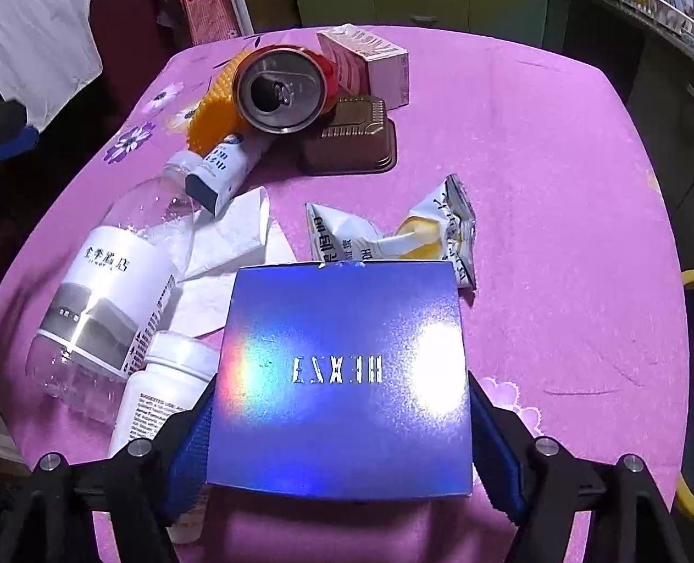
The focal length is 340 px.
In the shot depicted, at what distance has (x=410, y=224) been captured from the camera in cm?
14.2

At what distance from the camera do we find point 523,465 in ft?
0.212

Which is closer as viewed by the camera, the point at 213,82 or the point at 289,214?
the point at 289,214

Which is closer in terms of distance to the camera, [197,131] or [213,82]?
[197,131]

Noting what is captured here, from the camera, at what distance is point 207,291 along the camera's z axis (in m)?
0.180

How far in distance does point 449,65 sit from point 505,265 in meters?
0.244

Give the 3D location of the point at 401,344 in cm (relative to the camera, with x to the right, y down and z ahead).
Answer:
(1.6, 1.9, 9.8)

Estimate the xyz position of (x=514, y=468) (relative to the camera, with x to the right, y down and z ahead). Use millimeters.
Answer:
(41, 44, 65)

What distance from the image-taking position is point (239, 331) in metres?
0.105

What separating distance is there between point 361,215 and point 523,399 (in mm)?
133

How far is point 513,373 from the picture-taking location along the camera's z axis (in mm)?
138

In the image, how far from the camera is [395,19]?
52.06 inches

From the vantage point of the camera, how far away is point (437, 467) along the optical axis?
78 mm

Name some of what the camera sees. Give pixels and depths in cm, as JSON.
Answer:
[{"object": "blue box", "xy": [341, 382], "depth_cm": 9.4}, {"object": "bottle", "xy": [121, 288], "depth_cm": 13.7}]

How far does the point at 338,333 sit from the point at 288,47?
6.81 inches

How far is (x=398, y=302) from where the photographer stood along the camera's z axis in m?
0.105

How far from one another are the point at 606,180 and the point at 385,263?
0.215 metres
